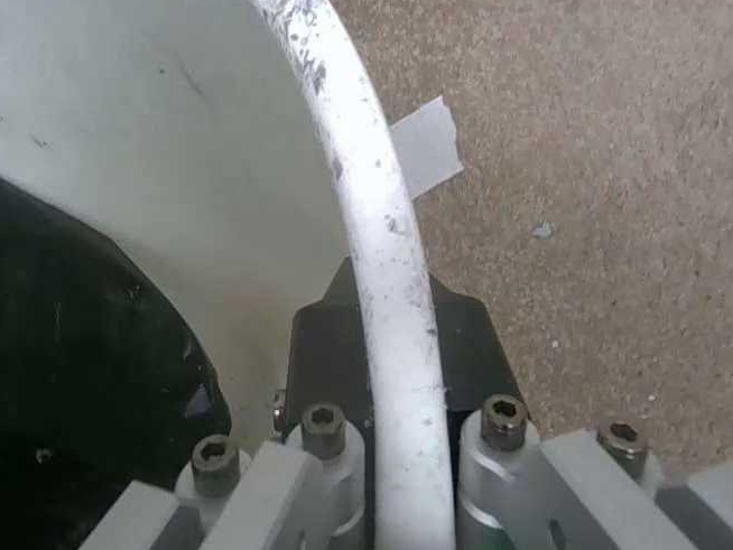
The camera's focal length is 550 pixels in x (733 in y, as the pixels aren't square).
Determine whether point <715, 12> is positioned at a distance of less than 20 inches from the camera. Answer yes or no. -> yes
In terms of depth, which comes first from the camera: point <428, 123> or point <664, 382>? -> point <664, 382>
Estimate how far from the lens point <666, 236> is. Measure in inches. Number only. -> 12.5
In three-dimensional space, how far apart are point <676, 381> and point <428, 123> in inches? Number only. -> 7.4
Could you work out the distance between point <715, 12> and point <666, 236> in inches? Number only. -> 4.3
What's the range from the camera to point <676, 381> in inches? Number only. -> 11.9
